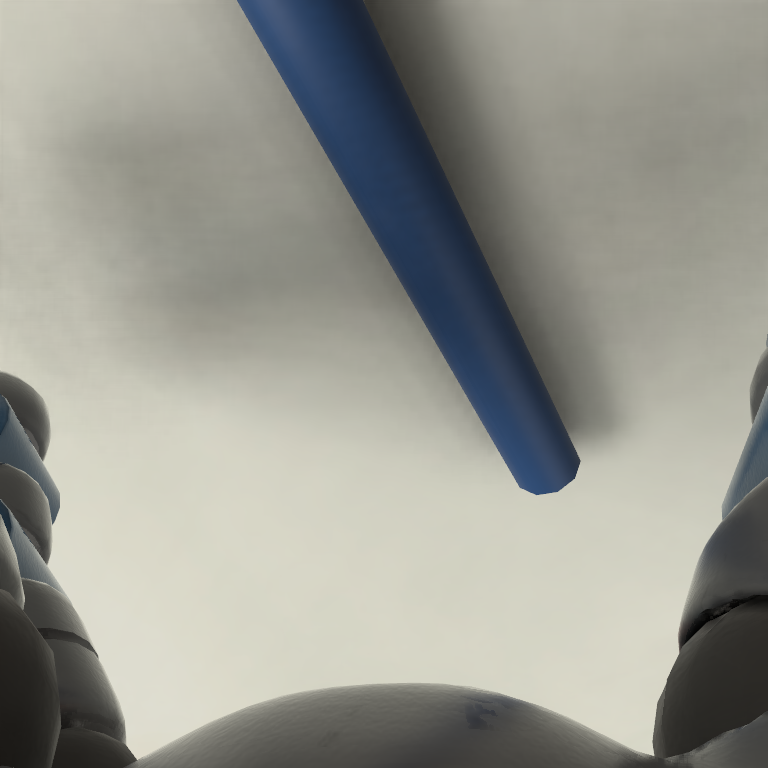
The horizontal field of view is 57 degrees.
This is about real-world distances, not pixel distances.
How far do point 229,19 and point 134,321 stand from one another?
0.208 feet

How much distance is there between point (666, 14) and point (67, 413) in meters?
0.143

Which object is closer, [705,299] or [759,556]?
[759,556]

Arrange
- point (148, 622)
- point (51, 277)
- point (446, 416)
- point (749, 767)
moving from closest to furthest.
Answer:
point (749, 767), point (51, 277), point (446, 416), point (148, 622)

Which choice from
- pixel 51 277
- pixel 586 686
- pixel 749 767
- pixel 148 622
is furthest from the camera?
pixel 586 686

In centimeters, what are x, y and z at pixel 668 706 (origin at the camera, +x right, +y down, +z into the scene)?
(2.5, 2.8, 6.1)

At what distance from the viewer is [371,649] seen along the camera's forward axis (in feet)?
0.780

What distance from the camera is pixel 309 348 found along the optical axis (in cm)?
15.2

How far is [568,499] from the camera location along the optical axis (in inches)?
7.38

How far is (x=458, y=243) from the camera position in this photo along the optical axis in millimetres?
120

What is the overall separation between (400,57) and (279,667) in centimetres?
20.3

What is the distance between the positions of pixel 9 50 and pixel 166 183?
0.030 m

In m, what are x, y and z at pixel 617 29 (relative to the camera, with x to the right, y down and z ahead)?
(0.037, -0.056, 0.111)

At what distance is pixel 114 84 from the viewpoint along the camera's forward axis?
0.115 m

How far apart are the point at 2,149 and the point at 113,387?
55 mm

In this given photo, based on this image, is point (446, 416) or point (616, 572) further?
point (616, 572)

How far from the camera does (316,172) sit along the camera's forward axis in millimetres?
126

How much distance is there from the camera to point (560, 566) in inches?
8.19

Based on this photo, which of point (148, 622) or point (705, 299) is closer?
point (705, 299)

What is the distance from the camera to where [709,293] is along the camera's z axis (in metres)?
0.145

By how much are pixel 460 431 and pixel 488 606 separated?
79 mm

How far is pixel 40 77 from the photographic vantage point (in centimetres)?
11.4

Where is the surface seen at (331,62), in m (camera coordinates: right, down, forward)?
(-0.007, -0.045, 0.098)
